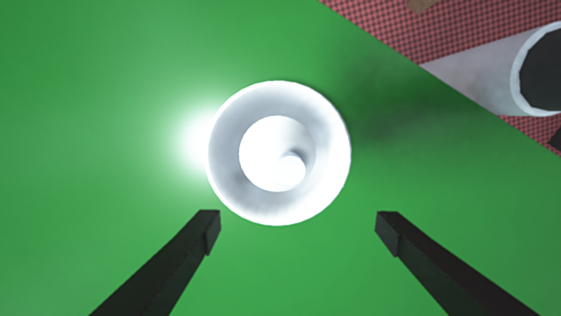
Guess how far the cylinder at (289, 168) is from the lens. [mm] Answer: 210 mm
how far away is the cylinder at (289, 168) from the plate at (268, 135)
[mm] Answer: 45 mm
The surface at (100, 78) vs the surface at (527, 188): is the first one nearer the camera? Write 1 for yes and 0 for no. Answer: 1
What's the depth of the plate at (268, 135) in this frame? [mm] Answer: 227 mm
The surface at (496, 229) is how far from the camera? [mm] Answer: 268 mm
